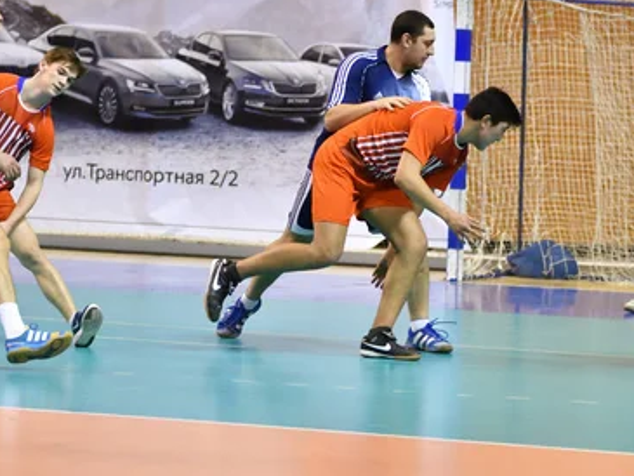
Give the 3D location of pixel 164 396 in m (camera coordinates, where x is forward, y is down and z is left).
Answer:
(12.63, 0.64, 0.62)

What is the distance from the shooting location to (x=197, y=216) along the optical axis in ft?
89.5

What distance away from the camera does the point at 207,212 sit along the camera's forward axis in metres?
27.2

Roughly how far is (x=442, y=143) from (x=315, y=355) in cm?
133

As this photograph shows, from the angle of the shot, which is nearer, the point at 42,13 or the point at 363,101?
the point at 363,101

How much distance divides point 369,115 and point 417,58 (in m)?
0.38

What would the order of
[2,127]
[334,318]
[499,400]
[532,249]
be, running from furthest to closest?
[532,249] → [334,318] → [2,127] → [499,400]

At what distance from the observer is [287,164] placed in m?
26.9

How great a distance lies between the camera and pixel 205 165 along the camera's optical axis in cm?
2712

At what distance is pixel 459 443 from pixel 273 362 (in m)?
4.06

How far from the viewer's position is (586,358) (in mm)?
15892

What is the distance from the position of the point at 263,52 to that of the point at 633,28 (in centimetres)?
327

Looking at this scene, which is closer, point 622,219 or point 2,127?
point 2,127

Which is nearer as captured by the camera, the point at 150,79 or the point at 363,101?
the point at 363,101

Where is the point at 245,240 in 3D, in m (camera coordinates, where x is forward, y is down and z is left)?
(27.01, 0.02, 0.62)

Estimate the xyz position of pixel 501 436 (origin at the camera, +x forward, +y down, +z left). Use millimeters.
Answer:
(11262, 718, -665)

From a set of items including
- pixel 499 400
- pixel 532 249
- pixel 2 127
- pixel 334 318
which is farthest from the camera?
pixel 532 249

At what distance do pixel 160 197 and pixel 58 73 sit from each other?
12.7m

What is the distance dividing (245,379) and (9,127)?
7.86ft

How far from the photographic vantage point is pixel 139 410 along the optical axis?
39.1 ft

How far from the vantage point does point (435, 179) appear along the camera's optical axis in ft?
50.8

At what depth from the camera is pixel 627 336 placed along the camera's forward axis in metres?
17.9

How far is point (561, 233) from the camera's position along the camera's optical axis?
2695cm
